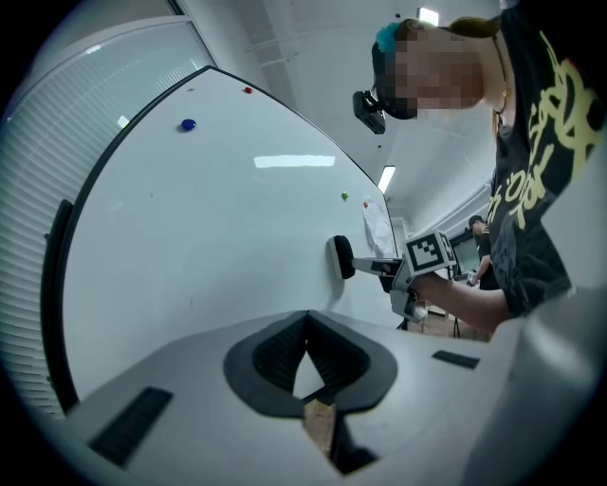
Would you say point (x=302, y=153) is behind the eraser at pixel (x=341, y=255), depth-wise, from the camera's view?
yep
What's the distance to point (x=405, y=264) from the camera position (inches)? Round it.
The camera is 9 inches from point (x=405, y=264).
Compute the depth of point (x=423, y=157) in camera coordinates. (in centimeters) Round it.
It's roughly 241 centimeters from the lens.
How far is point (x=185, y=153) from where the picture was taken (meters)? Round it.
0.19 meters from the camera.
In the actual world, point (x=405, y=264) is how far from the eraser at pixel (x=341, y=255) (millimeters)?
roughly 158 millimeters
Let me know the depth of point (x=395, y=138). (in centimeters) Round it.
Somewhere near 221 centimeters.
